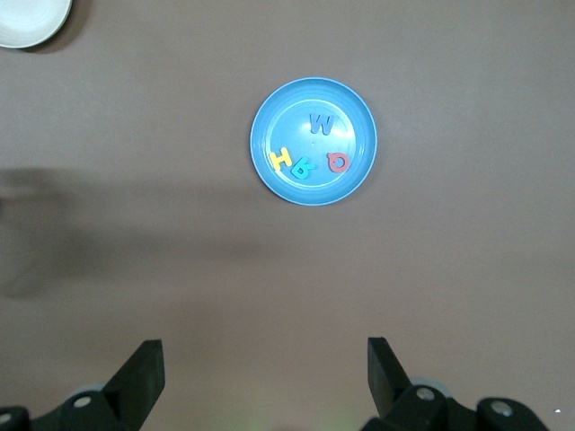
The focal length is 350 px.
Looking at the picture, what's the actual width of the blue plate? Use a full sentence.
Width-wise, the blue plate comes in at 7.8 inches.
How far does the blue plate lie from the point of view of this shot? Use a full sentence.
The z-distance from the camera to the blue plate is 22.0 inches.
